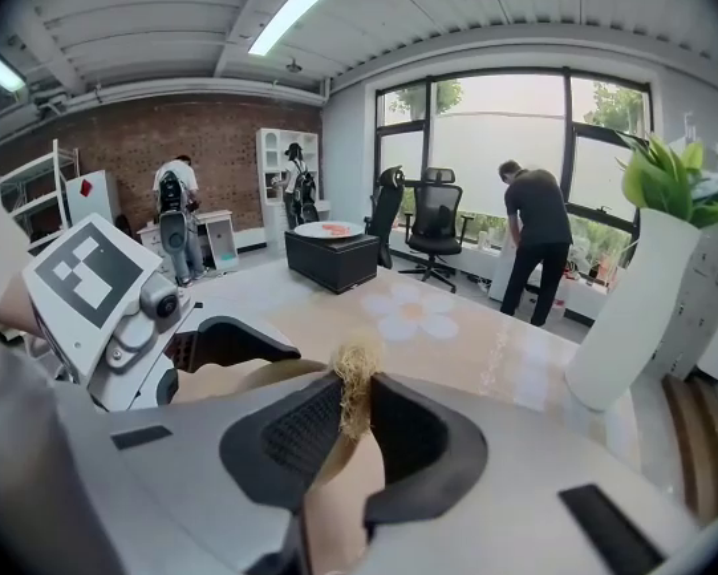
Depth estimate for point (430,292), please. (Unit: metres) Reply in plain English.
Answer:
0.40 m from the camera.
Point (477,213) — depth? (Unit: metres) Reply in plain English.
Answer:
Somewhere near 2.19 m.
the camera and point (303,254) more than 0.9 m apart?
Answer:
Nope.
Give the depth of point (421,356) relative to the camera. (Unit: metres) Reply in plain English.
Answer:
About 0.26 m from the camera.
